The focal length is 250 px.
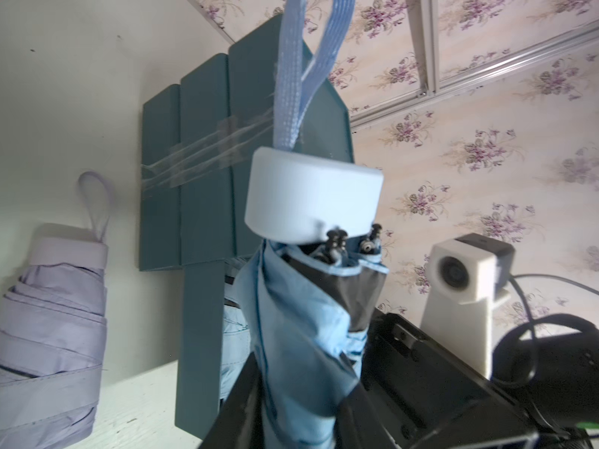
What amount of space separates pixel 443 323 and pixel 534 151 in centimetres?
81.0

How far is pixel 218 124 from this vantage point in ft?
0.860

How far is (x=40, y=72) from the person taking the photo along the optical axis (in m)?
0.253

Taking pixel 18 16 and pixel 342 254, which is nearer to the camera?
pixel 342 254

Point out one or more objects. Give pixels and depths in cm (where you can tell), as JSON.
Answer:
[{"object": "smooth rounded cap", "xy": [313, 202], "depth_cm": 6.9}, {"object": "flat woven strap", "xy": [290, 77]}]

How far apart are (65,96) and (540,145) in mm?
1023

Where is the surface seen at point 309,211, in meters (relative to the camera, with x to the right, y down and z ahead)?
(0.003, -0.003, 0.070)

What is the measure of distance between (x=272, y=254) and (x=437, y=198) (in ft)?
2.853

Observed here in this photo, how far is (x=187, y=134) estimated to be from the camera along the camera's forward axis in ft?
0.933

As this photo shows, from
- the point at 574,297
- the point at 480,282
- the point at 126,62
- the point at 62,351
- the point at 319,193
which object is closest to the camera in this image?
the point at 319,193

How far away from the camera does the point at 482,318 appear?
15.9 cm

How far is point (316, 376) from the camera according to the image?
0.067m

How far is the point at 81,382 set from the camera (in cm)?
21.6

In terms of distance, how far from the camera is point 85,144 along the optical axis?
0.277 meters

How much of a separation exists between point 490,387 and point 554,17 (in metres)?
0.903

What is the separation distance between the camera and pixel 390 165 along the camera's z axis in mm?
881

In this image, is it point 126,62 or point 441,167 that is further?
point 441,167

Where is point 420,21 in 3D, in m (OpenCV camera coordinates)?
(0.281, -0.442, 0.578)
